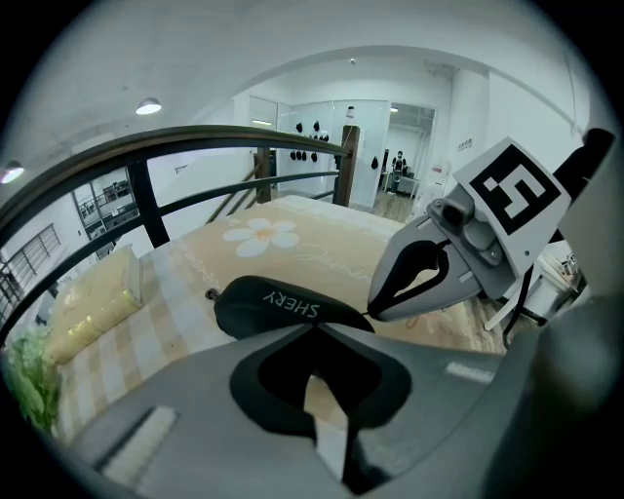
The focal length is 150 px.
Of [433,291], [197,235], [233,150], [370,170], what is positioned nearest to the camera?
[433,291]

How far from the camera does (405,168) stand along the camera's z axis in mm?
3761

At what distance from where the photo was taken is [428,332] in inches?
5.65

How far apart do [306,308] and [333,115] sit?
4009 millimetres

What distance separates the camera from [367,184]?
9.995 ft

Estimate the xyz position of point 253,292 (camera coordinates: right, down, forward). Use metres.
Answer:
(-0.055, 0.039, 0.128)

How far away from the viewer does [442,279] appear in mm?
99

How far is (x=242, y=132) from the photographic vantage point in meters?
0.415

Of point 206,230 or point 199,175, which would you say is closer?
point 206,230

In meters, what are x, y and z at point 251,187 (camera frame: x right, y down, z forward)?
(-0.275, -0.283, 0.594)

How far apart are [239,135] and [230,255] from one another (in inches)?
18.40

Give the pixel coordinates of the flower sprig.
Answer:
(23,385)

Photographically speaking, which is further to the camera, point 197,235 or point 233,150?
point 233,150

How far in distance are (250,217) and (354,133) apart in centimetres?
146.7

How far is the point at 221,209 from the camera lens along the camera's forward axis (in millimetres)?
1766

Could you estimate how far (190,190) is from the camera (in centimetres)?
140.5

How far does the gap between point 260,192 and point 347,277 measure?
2431mm

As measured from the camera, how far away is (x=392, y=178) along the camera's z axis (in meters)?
4.000
